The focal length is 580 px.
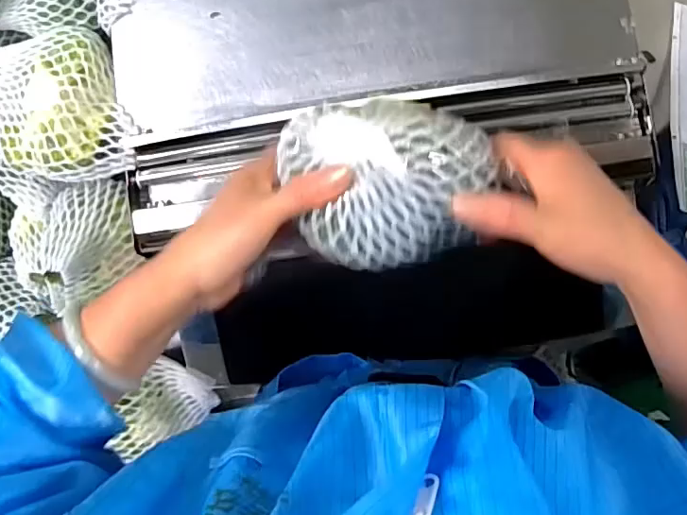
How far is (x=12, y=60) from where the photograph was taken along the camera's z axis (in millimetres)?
479

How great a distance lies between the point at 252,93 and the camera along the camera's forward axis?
1.600 ft

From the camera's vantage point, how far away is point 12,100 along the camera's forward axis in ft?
1.570

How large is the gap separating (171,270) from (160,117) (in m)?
0.214

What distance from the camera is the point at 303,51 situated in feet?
1.575

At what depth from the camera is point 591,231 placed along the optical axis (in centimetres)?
30.4

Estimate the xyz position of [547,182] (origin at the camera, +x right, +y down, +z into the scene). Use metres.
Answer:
(0.115, -0.040, 0.312)

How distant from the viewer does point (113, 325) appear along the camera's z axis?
336 mm

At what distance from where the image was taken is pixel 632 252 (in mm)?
306

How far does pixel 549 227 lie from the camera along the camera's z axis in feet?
0.997

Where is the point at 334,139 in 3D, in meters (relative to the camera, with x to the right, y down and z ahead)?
(-0.005, -0.066, 0.320)

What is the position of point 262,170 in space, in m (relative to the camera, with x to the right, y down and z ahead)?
(-0.051, -0.055, 0.362)

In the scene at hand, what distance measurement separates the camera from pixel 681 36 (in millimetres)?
604
